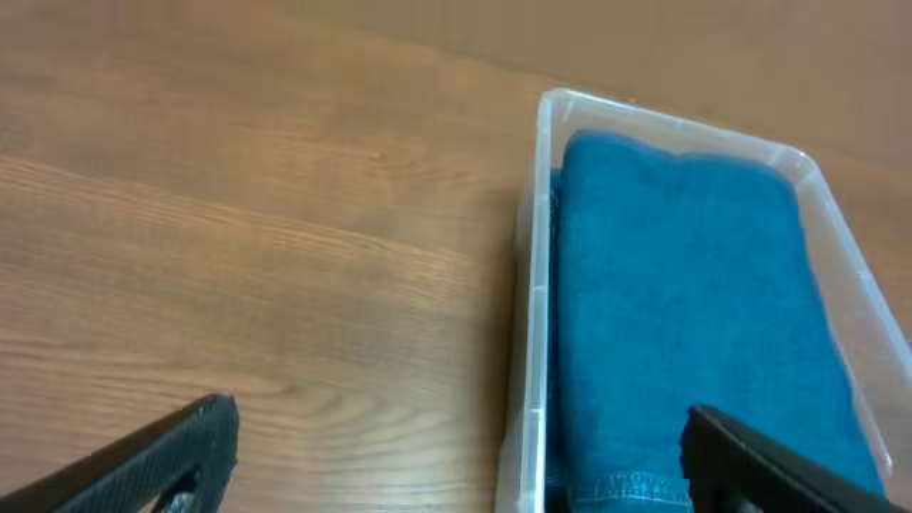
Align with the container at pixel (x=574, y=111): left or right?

right

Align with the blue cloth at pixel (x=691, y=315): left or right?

right

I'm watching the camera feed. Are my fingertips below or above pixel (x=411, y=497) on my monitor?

above

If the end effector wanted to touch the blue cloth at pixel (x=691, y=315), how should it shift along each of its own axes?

right: 0.156 m, down: 0.097 m, forward: 0.187 m

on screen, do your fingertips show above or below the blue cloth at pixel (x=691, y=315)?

below

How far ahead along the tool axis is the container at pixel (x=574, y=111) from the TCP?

0.387 m

